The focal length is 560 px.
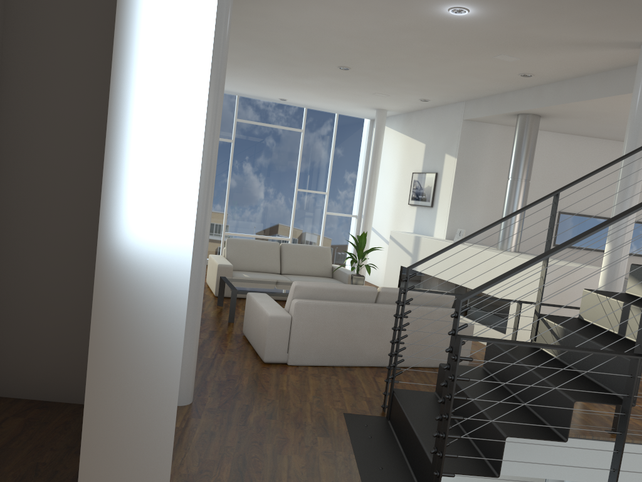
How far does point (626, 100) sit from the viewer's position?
14.4 ft

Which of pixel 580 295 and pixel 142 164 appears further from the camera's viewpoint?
pixel 580 295

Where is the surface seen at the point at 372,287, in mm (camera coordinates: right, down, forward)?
(363, 229, 3954)

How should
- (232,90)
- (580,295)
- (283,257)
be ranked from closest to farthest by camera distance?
(580,295)
(283,257)
(232,90)

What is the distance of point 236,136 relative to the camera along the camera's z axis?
25.8 feet

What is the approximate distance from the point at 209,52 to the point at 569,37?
3635mm

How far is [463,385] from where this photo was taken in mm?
2692

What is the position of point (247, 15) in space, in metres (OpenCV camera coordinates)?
(-0.54, -1.77, 4.09)

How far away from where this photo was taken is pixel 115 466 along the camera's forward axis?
2.77 feet

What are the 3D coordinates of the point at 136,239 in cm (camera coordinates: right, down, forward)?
(-27, -2, 81)

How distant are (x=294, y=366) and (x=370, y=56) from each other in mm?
2752

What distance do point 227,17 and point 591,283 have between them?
11.8 feet

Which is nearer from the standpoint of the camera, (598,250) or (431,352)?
(431,352)

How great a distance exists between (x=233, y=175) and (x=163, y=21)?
23.8ft

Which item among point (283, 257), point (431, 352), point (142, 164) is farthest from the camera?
point (283, 257)

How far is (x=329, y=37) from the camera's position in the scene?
4.42 metres

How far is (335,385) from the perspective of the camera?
3478 millimetres

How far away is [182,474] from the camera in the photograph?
7.21ft

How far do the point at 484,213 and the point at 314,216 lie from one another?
285 centimetres

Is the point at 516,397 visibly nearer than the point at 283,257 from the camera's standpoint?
Yes

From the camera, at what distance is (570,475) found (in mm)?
3166

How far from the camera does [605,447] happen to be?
10.4ft

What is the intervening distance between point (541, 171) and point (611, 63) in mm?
2277
